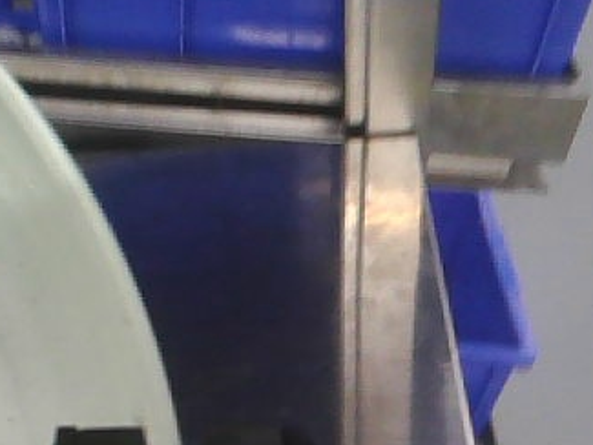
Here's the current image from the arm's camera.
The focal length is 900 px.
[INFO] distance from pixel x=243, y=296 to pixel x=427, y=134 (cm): 22
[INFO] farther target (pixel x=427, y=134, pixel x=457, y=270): pixel x=457, y=270
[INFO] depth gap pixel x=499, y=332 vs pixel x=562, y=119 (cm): 34
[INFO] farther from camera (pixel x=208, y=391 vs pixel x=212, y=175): pixel x=212, y=175
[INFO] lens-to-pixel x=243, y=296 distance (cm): 58
